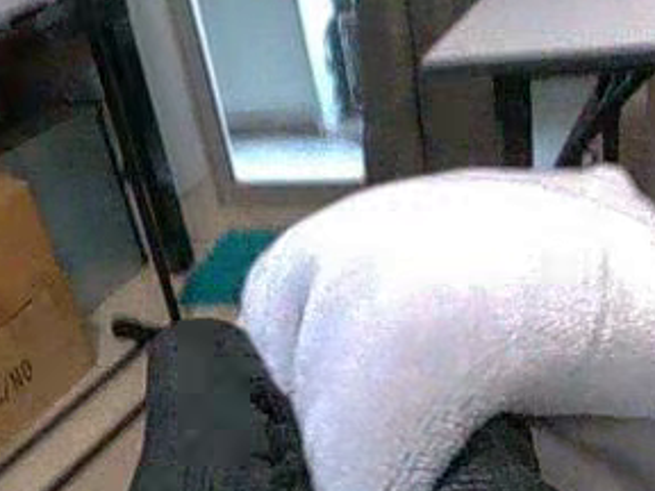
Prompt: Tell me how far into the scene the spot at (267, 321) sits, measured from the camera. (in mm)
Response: From the lens, the spot at (267, 321) is about 85 mm away.

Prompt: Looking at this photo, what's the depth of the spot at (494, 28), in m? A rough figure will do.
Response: From where the picture was taken, the spot at (494, 28) is about 0.89 m away.

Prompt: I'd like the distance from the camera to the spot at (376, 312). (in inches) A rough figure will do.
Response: Seen from the camera, the spot at (376, 312) lies at a depth of 3 in.

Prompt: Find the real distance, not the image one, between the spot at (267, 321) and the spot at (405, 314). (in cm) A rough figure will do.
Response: Going straight from the spot at (267, 321) to the spot at (405, 314) covers 2 cm.

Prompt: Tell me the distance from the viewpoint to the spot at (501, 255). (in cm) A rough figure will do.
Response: The camera is separated from the spot at (501, 255) by 7 cm.

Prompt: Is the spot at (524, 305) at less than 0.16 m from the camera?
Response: Yes

